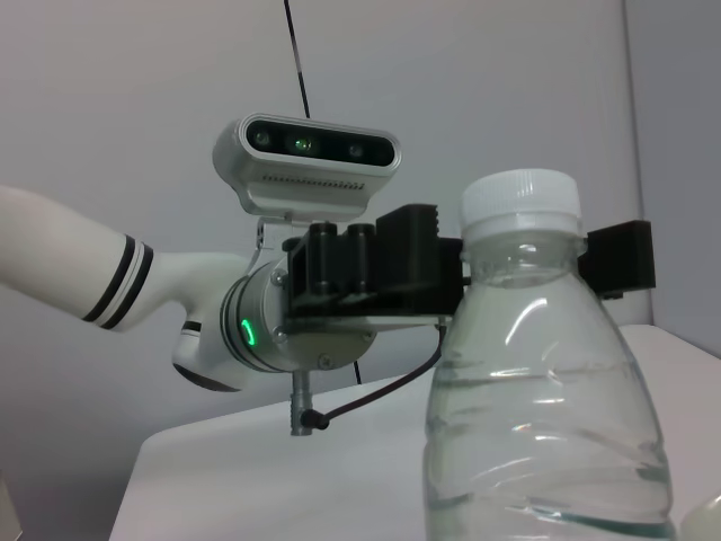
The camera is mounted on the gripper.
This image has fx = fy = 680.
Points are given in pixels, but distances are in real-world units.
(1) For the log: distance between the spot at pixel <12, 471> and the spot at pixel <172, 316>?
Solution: around 24.8 cm
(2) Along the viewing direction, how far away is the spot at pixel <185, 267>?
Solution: around 41.0 cm
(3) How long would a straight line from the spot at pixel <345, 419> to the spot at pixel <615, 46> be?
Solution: around 49.5 cm
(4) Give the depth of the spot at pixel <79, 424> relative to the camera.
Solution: around 76.0 cm
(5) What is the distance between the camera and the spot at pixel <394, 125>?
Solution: around 75.0 cm
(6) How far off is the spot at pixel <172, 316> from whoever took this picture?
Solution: around 74.8 cm
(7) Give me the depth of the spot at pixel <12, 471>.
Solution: around 75.9 cm
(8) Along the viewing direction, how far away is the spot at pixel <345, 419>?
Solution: around 70.1 cm
